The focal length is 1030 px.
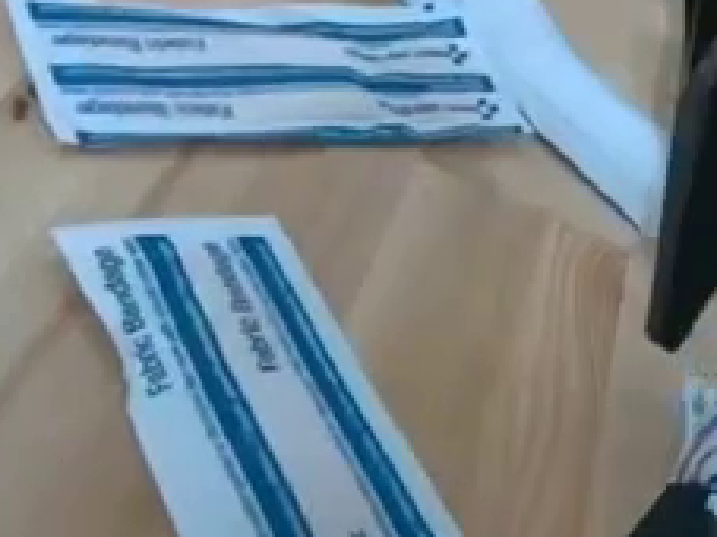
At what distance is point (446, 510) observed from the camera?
0.142m

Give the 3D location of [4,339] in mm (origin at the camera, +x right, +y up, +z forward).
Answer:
(-44, -10, 146)

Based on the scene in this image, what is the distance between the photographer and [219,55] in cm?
20.2

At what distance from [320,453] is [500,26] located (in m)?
0.126

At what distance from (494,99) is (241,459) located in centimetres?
10.7

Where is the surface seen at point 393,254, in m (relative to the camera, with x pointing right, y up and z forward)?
(0.007, 0.002, 0.177)

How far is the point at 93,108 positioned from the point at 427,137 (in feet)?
0.190

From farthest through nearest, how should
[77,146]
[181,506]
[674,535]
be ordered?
[77,146] → [181,506] → [674,535]

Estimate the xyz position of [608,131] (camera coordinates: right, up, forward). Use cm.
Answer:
(5.4, 3.0, 22.0)

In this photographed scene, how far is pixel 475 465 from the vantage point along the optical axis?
0.488 feet

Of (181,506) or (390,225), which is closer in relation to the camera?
(181,506)

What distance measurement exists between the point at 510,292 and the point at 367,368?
0.111 feet

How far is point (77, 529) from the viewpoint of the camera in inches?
5.08

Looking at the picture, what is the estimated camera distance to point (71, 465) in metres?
0.135

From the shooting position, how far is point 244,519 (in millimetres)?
134

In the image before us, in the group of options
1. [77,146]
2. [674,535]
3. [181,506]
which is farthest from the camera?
[77,146]

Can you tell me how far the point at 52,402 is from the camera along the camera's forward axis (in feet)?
0.463

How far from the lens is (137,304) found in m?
0.156

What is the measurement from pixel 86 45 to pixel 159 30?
0.014 meters

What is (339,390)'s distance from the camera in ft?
0.501

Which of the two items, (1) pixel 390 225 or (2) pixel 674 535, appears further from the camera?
(1) pixel 390 225

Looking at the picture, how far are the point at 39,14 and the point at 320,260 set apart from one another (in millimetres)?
67
